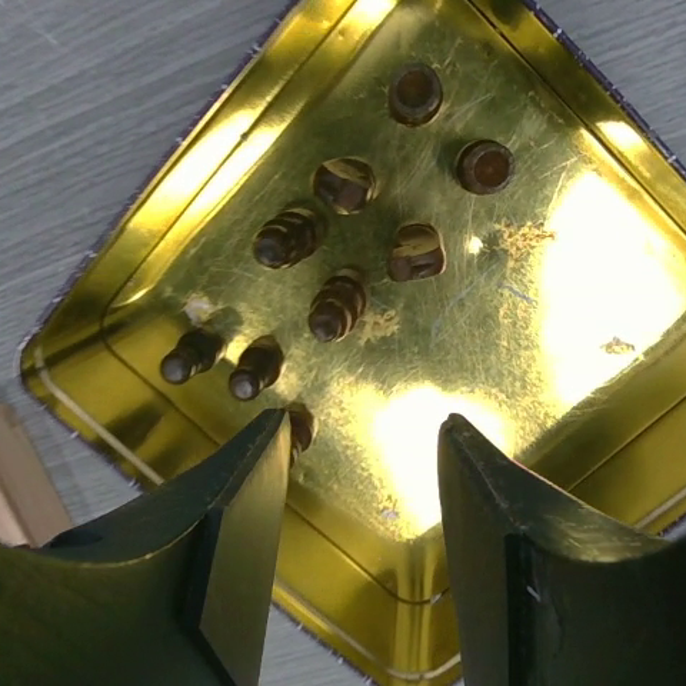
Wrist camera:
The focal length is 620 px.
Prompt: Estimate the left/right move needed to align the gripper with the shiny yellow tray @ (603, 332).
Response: Probably 0.08 m to the right.

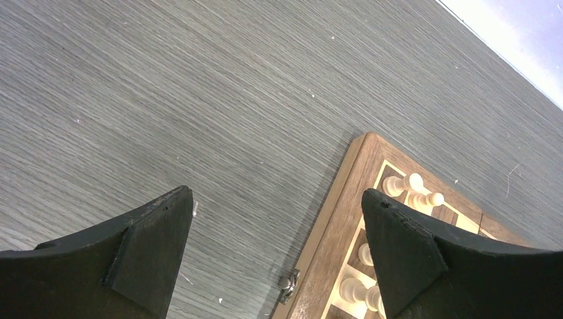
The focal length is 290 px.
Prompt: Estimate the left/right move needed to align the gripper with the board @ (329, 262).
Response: Probably 0.04 m to the right.

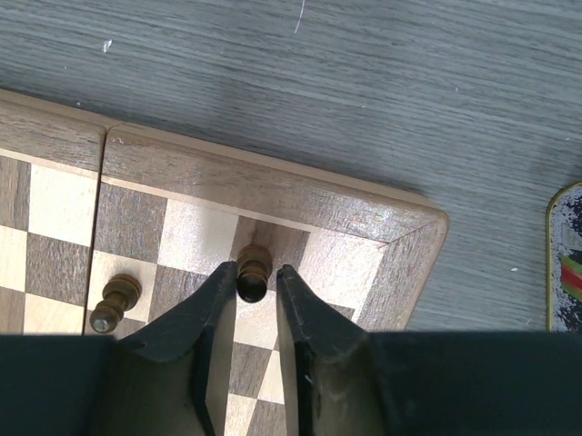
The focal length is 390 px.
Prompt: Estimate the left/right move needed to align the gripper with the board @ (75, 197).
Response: Probably 0.07 m to the left.

